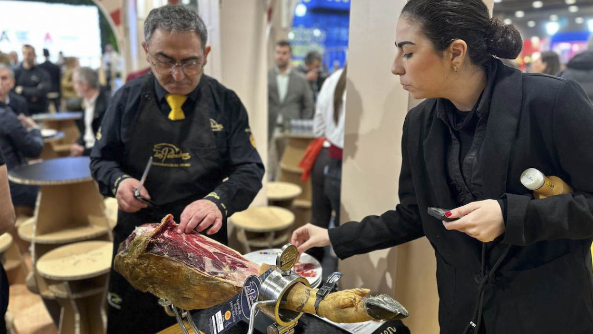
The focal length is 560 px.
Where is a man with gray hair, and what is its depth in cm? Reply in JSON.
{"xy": [176, 149], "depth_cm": 152.6}
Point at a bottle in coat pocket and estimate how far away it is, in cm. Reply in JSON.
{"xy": [543, 184], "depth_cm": 106.8}
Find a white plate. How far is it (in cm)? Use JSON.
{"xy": [304, 259], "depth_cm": 151.9}
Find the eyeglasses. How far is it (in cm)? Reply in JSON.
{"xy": [173, 66], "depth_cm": 143.8}
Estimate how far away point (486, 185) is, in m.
1.111
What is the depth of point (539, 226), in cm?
105.0
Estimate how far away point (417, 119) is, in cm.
125.0
